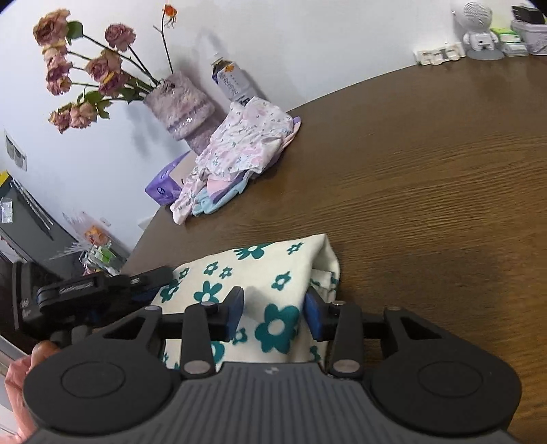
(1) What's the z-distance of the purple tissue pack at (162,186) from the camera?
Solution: ~21.3in
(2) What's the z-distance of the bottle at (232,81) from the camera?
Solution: ~19.0in
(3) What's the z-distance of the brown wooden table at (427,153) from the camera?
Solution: ~8.8in
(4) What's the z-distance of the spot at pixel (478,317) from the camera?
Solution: ~4.5in
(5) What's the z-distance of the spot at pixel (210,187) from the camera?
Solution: ~16.5in
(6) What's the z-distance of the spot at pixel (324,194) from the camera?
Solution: ~11.0in
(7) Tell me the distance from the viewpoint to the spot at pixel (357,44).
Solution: ~15.8in
